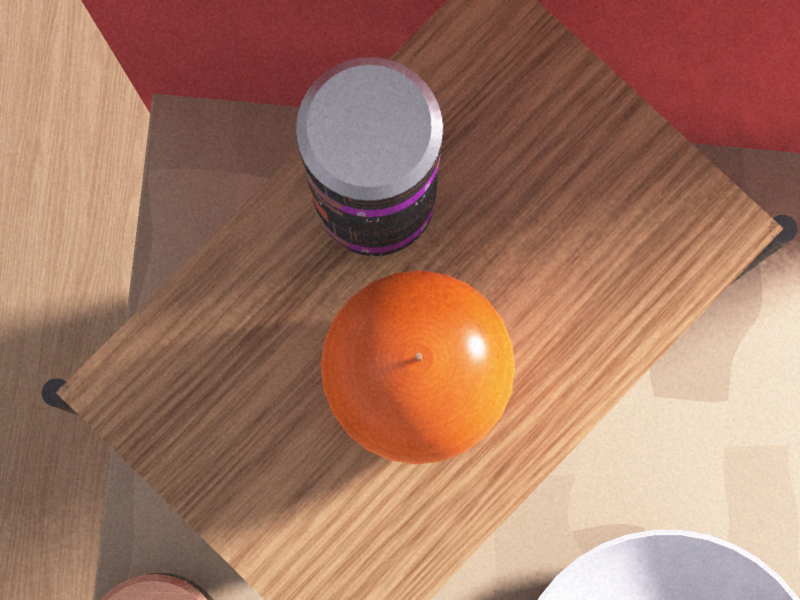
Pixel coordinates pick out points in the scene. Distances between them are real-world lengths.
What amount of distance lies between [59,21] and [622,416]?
47.55 inches

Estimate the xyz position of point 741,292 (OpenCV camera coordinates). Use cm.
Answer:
(22.0, -0.5, 107.4)

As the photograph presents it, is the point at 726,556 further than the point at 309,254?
Yes

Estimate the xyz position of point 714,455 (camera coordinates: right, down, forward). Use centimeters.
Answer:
(20.0, 9.9, 106.0)

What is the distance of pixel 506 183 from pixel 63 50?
1413mm

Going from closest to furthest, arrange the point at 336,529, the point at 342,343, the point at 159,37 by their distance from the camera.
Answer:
1. the point at 342,343
2. the point at 336,529
3. the point at 159,37

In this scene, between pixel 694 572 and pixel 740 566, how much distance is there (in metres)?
0.030

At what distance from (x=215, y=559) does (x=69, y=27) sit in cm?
115.1

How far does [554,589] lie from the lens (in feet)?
3.304

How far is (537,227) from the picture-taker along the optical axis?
73.0cm

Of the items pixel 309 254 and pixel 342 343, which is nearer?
pixel 342 343

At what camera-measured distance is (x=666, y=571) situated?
1.035 metres

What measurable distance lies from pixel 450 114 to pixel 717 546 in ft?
1.303

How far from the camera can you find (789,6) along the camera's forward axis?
80.2 cm

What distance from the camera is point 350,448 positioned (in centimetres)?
71.7

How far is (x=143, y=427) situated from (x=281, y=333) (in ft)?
0.236

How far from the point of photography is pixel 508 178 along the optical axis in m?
0.733

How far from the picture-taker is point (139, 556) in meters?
1.052

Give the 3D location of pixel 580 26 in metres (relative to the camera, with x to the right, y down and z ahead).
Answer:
(0.094, -0.142, 0.864)

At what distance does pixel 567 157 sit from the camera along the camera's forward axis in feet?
2.409

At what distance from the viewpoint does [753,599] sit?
1.026m

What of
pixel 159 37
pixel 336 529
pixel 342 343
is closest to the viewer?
pixel 342 343
